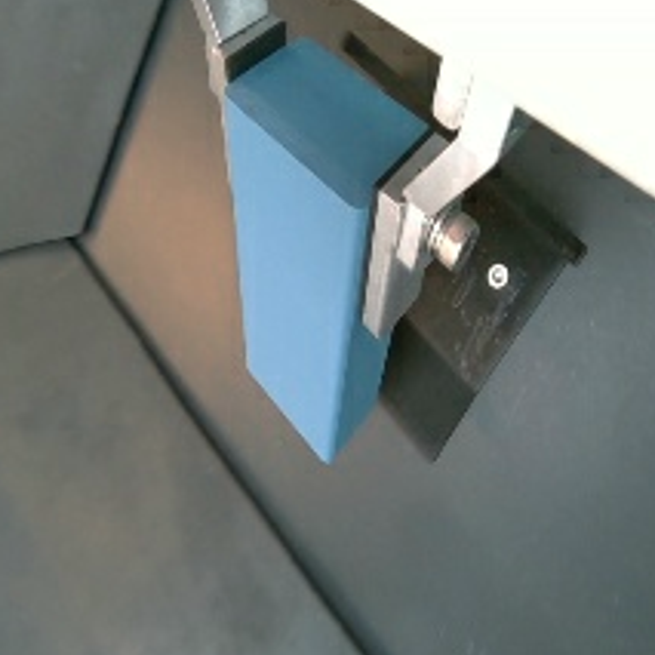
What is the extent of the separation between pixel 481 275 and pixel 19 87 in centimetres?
33.3

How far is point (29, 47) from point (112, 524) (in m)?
0.259

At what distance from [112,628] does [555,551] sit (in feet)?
0.887

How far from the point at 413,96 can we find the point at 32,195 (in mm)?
312

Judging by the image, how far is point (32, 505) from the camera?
320 millimetres

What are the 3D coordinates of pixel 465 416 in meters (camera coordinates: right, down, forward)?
(0.079, 0.038, 0.280)

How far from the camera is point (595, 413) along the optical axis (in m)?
0.254

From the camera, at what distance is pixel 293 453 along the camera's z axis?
0.330 metres

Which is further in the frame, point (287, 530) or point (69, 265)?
point (69, 265)

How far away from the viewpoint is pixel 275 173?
13.0cm

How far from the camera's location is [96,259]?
1.279ft

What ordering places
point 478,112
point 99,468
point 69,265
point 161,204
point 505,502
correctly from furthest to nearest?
point 69,265 → point 161,204 → point 99,468 → point 505,502 → point 478,112

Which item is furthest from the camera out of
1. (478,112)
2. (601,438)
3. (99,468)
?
(99,468)

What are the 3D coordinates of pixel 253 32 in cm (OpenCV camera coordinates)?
(-2.1, -6.2, 13.2)

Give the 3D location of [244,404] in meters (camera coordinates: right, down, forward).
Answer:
(-0.060, 0.042, 0.343)

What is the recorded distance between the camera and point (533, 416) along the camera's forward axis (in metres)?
0.266

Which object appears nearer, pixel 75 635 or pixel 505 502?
pixel 505 502

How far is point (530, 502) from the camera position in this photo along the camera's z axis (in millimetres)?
271

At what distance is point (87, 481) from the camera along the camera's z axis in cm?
32.9

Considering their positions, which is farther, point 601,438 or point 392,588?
point 392,588

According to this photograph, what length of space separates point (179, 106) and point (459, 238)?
288mm

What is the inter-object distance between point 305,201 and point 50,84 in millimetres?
308

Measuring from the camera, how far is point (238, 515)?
333 mm
